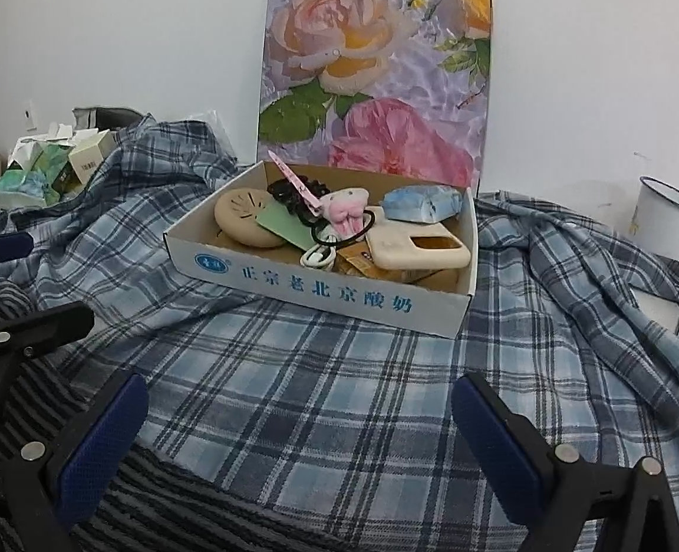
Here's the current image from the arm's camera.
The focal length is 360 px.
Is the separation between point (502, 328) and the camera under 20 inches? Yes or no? yes
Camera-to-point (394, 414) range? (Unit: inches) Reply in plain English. The camera is 7.4 inches from point (394, 414).
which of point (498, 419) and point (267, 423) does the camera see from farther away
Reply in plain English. Point (267, 423) is further.
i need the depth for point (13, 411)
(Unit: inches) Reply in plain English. Looks like 5.1 inches.
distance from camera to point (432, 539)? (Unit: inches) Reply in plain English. I'd say 5.0 inches.
